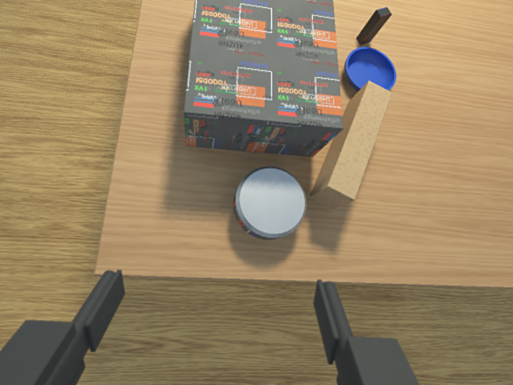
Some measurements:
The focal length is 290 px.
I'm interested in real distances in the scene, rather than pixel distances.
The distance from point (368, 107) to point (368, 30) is 15.9 centimetres.
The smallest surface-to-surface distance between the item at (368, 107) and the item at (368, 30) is 11.2 centimetres.
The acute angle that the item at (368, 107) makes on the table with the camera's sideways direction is 65°.
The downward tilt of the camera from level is 72°.
